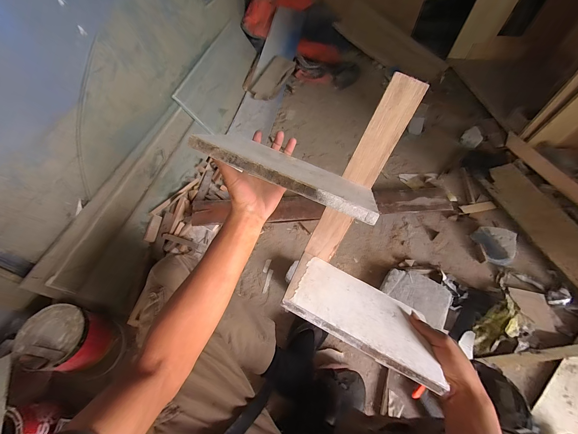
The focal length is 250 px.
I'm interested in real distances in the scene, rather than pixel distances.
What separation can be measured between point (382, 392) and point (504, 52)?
229.3 cm

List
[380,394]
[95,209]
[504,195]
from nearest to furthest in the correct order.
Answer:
[380,394]
[95,209]
[504,195]

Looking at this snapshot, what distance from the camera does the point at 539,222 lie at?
100.2cm

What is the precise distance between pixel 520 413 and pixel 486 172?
963 mm

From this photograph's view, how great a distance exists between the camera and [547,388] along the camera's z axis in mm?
701

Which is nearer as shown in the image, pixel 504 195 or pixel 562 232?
pixel 562 232

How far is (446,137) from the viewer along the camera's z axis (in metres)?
1.346

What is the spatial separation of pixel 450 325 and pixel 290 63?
5.428 ft

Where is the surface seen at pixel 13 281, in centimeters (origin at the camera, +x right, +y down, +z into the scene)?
(-72.3, 16.8, 64.8)

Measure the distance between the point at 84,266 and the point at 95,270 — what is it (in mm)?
31

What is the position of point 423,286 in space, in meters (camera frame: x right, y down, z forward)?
(0.441, 0.229, 0.813)

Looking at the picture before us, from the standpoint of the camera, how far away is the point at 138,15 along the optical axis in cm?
92.2

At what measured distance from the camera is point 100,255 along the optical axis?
786 mm

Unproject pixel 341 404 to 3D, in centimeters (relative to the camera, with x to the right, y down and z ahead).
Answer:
(13.8, 49.4, 65.1)

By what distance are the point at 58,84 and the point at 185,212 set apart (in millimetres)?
567

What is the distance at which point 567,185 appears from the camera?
108.1cm

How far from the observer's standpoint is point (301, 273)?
16.12 inches

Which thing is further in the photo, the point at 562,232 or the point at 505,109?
the point at 505,109

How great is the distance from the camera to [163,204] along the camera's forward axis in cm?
94.9

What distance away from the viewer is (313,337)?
69.9 centimetres

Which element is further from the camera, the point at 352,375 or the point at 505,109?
the point at 505,109

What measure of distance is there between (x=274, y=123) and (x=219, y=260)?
1.161 metres

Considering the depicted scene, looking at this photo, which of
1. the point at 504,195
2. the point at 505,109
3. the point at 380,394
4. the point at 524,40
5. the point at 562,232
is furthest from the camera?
the point at 524,40
